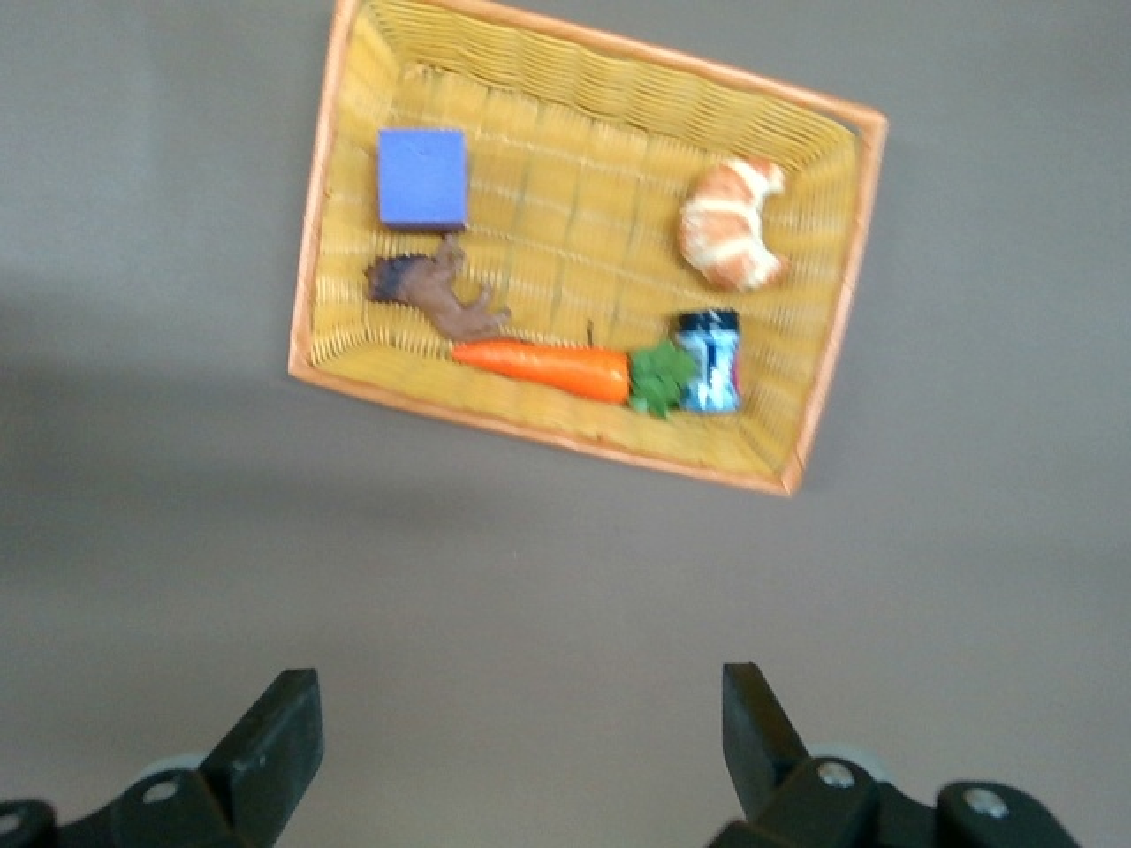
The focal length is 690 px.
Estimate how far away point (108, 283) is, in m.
0.538
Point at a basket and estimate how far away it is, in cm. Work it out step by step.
Location: (591, 128)
Edges: (312, 173), (848, 303)
Size in pixels = √((848 − 312)² + (303 − 173)²) = 552 px
Actual size ≈ 39.4 cm
Distance = focal length × actual size / size in pixels = 690 × 39.4 / 552 = 49.2 cm
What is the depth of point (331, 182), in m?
0.476
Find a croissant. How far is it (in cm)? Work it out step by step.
Location: (720, 216)
Edges: (731, 159), (731, 288)
Size in pixels = 288 − 159 = 129 px
Actual size ≈ 9.5 cm
Distance = focal length × actual size / size in pixels = 690 × 9.5 / 129 = 50.8 cm
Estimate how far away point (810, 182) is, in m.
0.529
